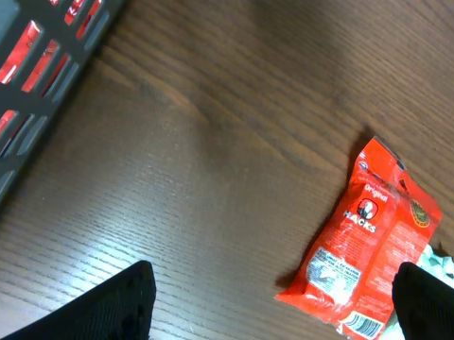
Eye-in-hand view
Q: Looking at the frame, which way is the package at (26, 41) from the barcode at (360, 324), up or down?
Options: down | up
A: up
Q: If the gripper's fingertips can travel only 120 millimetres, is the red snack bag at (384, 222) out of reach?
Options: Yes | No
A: Yes
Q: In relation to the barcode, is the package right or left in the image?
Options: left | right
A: left
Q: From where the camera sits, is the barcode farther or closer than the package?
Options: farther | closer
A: farther
